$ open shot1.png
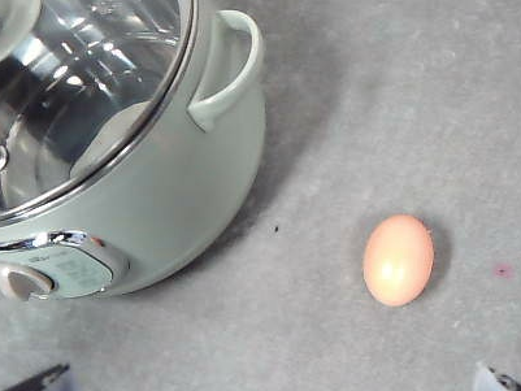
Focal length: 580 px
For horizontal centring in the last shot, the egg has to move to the left.
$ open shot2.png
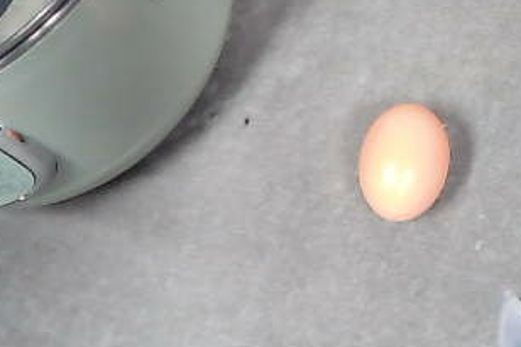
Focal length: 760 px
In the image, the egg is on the right.
